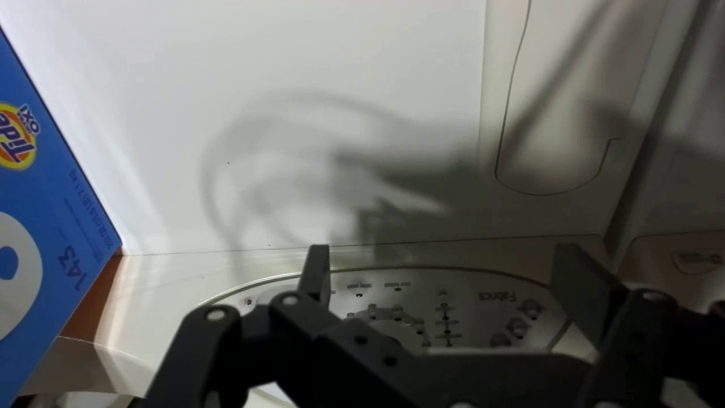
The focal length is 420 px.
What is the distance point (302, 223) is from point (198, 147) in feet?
0.380

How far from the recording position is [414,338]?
0.376 metres

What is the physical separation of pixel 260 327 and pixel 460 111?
0.273 metres

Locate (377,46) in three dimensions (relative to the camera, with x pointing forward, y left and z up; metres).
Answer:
(0.307, -0.009, 0.118)

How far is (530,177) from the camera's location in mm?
367

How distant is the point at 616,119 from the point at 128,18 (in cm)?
38.0

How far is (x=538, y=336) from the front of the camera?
375mm

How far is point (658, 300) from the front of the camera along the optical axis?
4.47 inches

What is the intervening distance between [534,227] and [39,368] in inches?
20.42

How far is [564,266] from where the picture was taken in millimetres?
150

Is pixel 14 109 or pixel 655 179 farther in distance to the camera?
pixel 655 179

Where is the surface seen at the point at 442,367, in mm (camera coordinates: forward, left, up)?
(86, -16, -33)

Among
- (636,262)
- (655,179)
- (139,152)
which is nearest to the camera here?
(139,152)

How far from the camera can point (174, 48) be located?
305 mm

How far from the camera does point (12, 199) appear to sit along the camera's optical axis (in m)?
0.288

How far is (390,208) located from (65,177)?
0.276 metres

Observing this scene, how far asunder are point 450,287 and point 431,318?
36 mm

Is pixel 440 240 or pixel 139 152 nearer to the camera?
pixel 139 152

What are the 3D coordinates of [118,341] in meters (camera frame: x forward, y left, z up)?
(0.379, 0.225, -0.124)

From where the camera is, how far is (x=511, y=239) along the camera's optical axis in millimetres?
420

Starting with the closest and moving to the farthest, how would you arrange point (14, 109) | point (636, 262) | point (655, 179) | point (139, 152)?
point (14, 109), point (139, 152), point (655, 179), point (636, 262)

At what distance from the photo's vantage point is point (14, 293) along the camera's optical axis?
0.932 ft

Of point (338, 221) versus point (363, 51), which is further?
point (338, 221)
